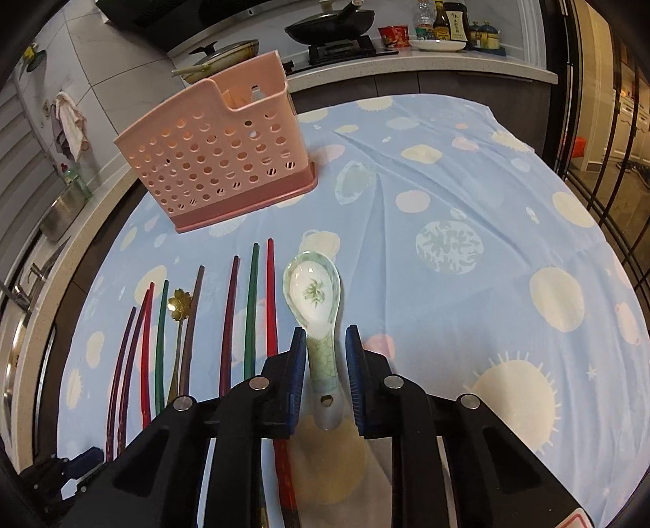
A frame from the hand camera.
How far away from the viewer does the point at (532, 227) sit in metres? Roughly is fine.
The camera is 0.15 m from the point at (532, 227).

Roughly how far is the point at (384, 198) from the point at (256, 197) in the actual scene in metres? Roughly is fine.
~0.13 m

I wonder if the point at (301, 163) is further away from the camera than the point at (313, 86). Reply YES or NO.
NO

